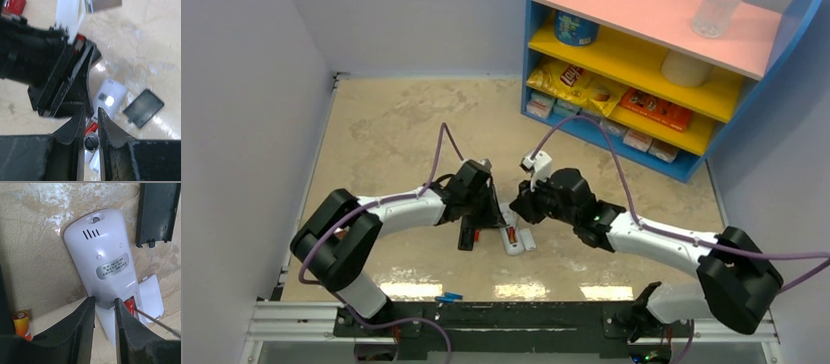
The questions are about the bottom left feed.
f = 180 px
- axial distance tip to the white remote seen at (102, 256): 9 mm.
